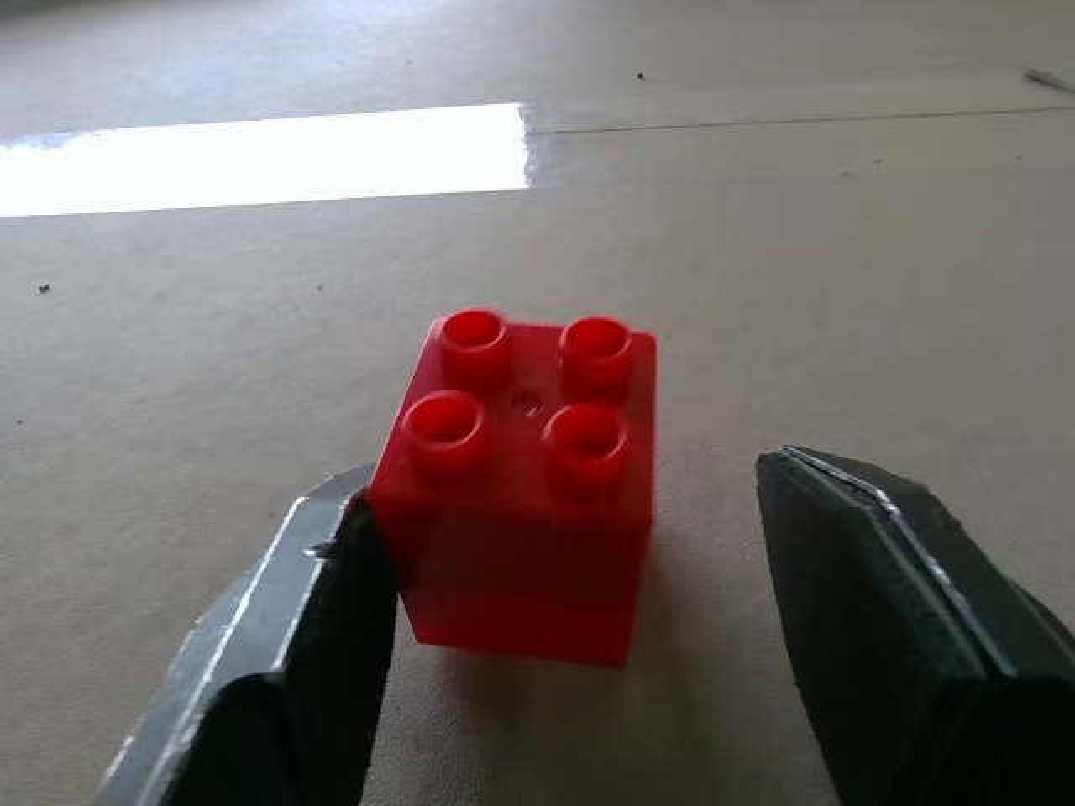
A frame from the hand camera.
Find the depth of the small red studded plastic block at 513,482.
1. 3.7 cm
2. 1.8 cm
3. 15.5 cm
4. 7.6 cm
4

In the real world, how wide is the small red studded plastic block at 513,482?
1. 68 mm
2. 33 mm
2

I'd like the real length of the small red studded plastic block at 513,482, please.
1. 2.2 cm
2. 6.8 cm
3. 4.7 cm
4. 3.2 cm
3

